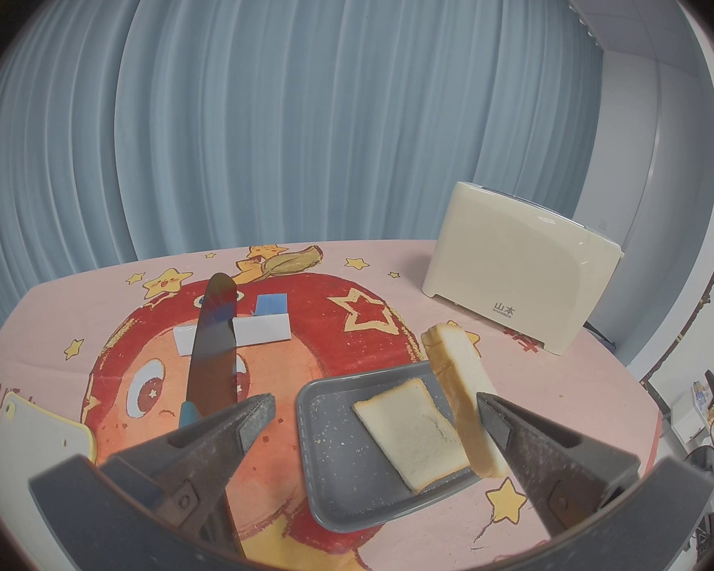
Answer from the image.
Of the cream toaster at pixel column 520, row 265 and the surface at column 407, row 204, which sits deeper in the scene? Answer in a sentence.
That would be the surface at column 407, row 204.

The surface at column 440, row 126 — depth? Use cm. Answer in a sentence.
Its depth is about 81.2 centimetres.

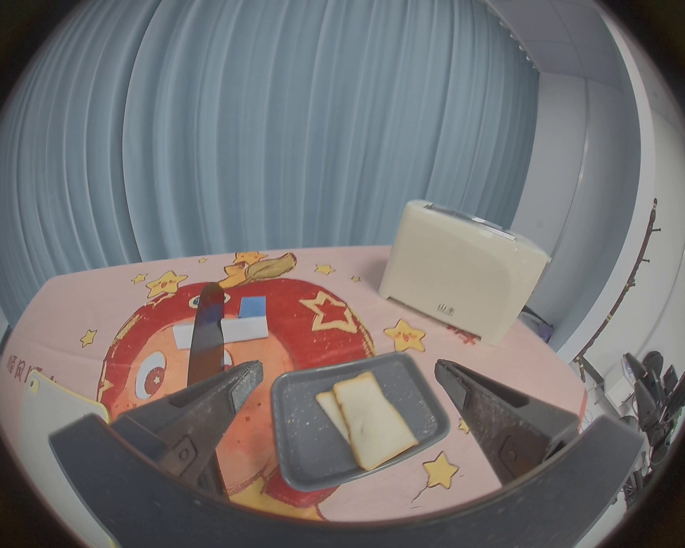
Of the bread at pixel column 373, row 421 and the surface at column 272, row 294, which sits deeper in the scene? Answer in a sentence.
That would be the surface at column 272, row 294.

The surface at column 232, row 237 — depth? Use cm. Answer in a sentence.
Its depth is about 81.2 centimetres.

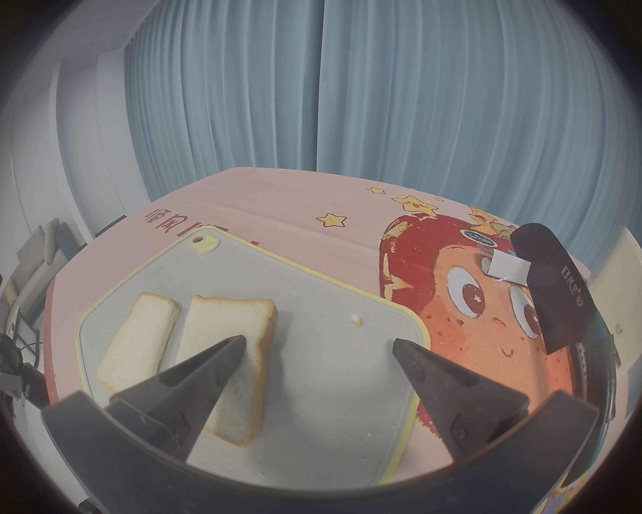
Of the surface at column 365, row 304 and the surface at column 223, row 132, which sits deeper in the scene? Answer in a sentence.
That would be the surface at column 223, row 132.

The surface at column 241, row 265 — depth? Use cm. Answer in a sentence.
Its depth is about 14.4 centimetres.

